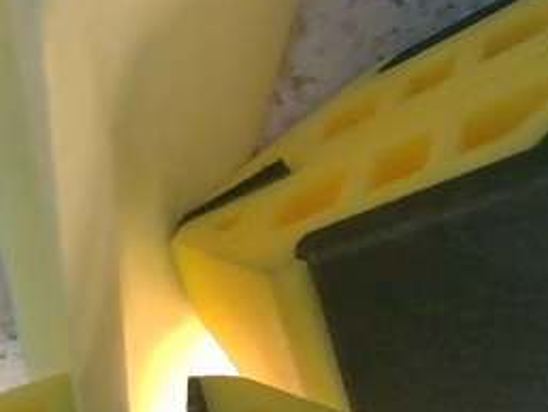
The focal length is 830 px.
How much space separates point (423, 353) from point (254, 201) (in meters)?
0.032

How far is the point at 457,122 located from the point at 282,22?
0.042m

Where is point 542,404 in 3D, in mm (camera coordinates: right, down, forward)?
(24, 18, 84)

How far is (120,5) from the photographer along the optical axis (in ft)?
0.363

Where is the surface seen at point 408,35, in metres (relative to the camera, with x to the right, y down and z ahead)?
(0.021, -0.027, 0.134)

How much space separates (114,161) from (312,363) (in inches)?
1.51

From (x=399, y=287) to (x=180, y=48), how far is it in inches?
1.99

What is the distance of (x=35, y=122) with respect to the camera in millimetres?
108

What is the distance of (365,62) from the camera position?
0.132 meters

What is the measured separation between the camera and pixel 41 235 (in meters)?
0.113

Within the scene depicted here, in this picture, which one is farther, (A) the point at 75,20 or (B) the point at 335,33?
(B) the point at 335,33

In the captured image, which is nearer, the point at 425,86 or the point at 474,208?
the point at 474,208

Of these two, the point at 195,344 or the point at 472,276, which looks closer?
the point at 472,276

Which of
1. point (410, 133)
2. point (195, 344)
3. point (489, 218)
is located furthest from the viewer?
point (195, 344)

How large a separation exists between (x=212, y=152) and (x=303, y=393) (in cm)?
4.0

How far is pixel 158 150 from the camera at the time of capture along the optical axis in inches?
4.54

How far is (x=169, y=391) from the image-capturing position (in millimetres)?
123

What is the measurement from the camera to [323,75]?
0.130m

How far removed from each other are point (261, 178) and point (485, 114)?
0.033 metres

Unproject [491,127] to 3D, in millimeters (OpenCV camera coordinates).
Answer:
(22, -8, 90)

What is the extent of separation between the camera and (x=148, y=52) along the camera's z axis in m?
0.113

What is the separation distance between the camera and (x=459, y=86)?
10.0cm

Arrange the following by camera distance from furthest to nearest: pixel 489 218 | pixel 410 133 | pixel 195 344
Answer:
pixel 195 344 → pixel 410 133 → pixel 489 218
